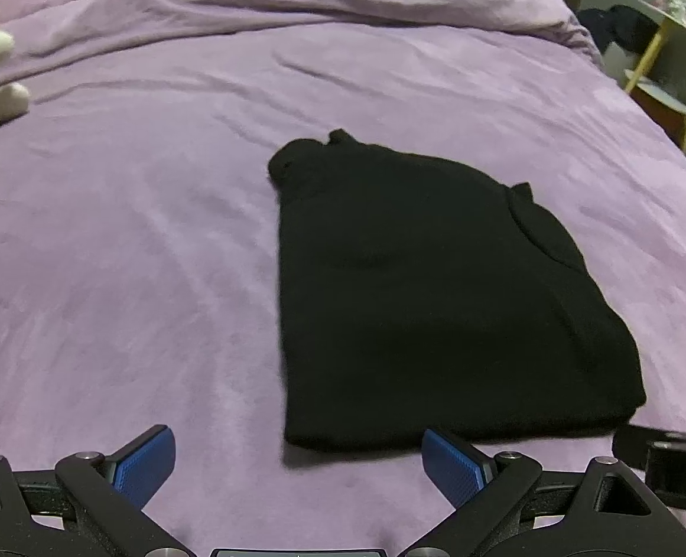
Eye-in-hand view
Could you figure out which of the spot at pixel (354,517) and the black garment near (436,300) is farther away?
black garment near (436,300)
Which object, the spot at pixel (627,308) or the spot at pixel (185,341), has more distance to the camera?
spot at pixel (627,308)
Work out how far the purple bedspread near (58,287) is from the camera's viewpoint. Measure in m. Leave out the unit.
0.279
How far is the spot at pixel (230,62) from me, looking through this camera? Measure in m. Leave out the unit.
0.587
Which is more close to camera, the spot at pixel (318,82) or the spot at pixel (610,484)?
spot at pixel (610,484)
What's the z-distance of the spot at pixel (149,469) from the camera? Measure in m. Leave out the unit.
0.105
